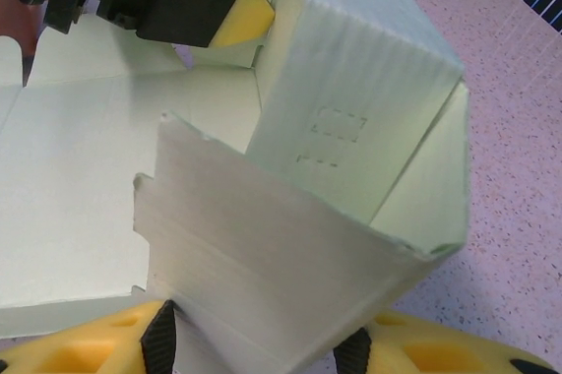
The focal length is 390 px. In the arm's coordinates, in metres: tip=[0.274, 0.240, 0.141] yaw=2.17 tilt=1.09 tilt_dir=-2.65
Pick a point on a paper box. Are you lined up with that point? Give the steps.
Paper box: pixel (287, 226)
Where the gripper would land if lowered straight down: (254, 320)
Offset right in the picture ≈ -0.003 m
Offset up in the picture ≈ 0.002 m
Picture right, in the arm's axes = (cos(yaw), sin(yaw)) = (cos(2.17), sin(2.17)) = (-0.564, 0.826)
Picture up, in the arm's axes = (-sin(yaw), cos(yaw)) = (-0.826, -0.564)
Move = offset right × picture right + offset up × picture up = -0.003 × (-0.564, 0.826) + 0.002 × (-0.826, -0.564) = (0.000, -0.004) m
Goal = tip + move = (0.274, 0.240) + (0.000, -0.004) = (0.274, 0.236) m
Distance to move = √(0.000² + (-0.004)²) = 0.004 m
Lined up (within 0.02 m)? 0.004 < 0.02, so yes
